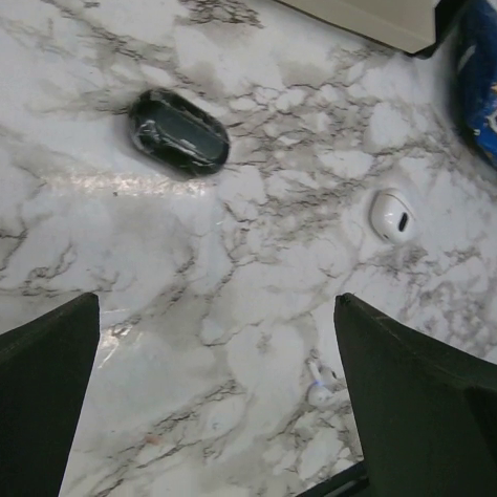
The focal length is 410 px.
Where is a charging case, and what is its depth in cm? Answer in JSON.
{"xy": [178, 133], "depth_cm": 23.4}
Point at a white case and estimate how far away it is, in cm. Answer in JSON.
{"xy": [391, 216], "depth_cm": 37.6}
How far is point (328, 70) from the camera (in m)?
0.34
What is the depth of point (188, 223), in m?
0.27
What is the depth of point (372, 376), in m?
0.11
